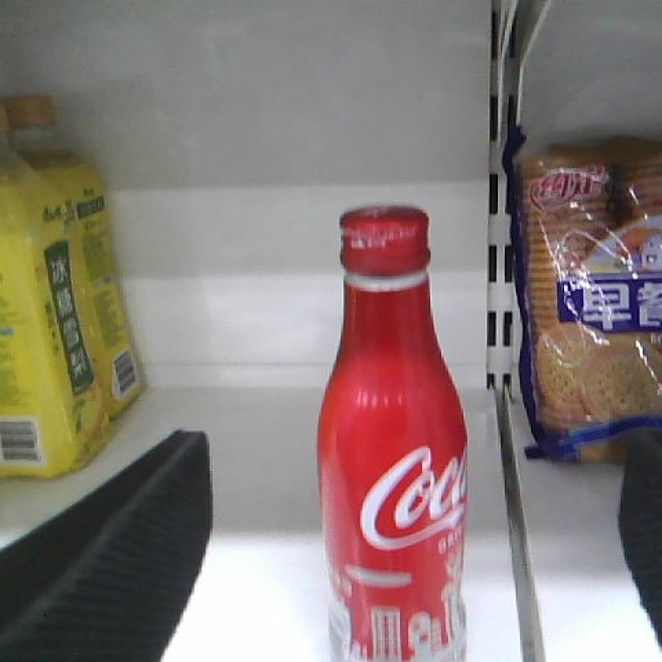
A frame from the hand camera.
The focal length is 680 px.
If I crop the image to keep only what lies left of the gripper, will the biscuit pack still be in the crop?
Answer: no
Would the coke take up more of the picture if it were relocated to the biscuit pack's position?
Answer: no
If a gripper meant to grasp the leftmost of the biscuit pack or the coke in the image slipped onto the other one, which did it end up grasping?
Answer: the biscuit pack
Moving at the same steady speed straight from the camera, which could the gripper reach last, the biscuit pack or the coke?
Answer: the biscuit pack
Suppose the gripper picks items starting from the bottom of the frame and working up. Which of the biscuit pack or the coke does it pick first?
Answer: the coke
